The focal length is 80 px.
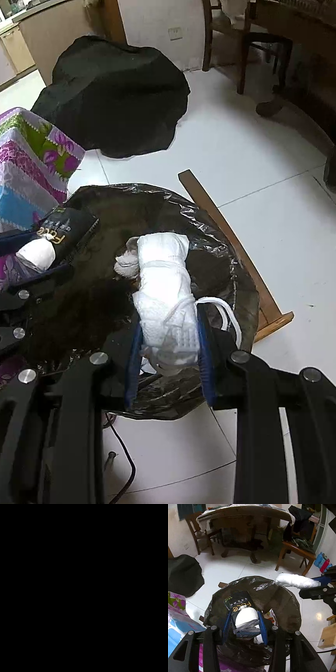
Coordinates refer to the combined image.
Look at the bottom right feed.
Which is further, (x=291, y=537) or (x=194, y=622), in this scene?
(x=291, y=537)

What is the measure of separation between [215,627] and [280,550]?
1.402 meters

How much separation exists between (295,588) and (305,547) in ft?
1.604

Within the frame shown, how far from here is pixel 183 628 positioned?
0.395 feet

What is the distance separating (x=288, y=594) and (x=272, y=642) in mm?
184

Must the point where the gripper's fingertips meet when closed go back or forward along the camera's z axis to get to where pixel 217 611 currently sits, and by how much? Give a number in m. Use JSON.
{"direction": "forward", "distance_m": 0.034}

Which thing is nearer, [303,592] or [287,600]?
[303,592]

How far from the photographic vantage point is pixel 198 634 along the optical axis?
0.058 m

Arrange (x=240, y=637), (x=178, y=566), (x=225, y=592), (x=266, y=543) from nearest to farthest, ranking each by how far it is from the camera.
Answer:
(x=240, y=637) → (x=225, y=592) → (x=178, y=566) → (x=266, y=543)

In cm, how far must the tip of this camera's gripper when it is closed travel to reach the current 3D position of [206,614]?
9.5

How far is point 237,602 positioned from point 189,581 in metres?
0.947

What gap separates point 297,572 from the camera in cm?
102.0

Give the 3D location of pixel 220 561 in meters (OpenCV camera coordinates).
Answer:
(-0.446, -0.382, 1.050)

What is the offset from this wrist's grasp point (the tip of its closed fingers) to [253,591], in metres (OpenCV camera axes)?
(0.017, -0.029, 0.104)

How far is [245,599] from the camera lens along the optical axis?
4.52 inches

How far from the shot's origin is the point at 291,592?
22.0cm

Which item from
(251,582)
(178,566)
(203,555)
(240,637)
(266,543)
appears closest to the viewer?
(240,637)

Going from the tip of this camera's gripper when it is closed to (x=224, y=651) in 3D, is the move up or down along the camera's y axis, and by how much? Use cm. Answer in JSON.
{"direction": "down", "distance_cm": 8.2}

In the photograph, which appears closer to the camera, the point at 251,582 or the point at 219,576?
the point at 251,582

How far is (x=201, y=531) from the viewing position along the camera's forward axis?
1.016 m

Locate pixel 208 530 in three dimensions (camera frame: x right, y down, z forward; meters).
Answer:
(-0.824, -1.170, 1.097)

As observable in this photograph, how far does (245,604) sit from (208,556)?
1408 millimetres

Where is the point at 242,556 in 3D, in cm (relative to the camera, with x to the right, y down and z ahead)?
(-13.7, -47.2, 113.2)

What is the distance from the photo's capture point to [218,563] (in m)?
1.032

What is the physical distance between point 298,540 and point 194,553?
5.558 feet

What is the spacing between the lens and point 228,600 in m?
0.114

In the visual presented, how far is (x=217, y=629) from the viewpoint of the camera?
6.7cm
